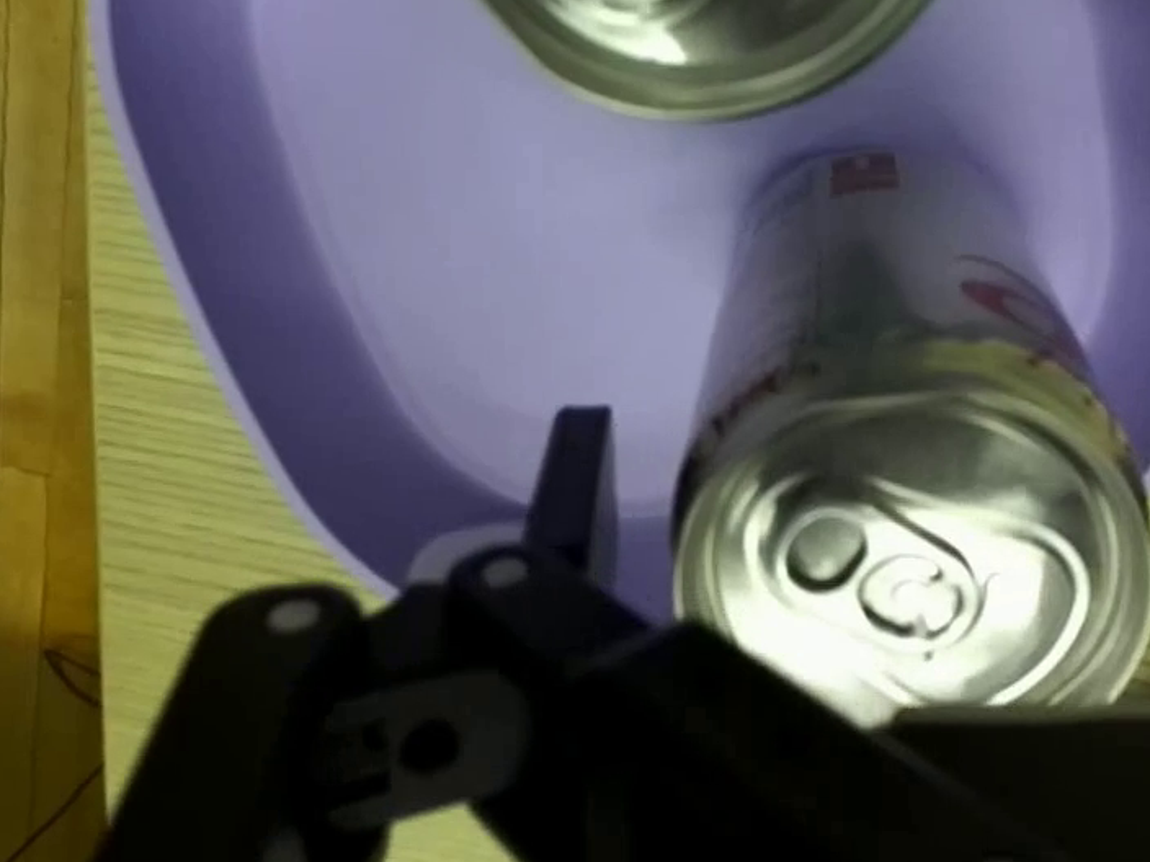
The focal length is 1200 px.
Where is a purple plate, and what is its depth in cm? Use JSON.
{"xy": [441, 234], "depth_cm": 23.9}
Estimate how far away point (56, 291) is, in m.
1.100
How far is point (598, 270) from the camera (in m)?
0.238
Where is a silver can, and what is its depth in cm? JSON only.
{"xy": [913, 508], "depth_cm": 12.9}
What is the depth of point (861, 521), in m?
0.130
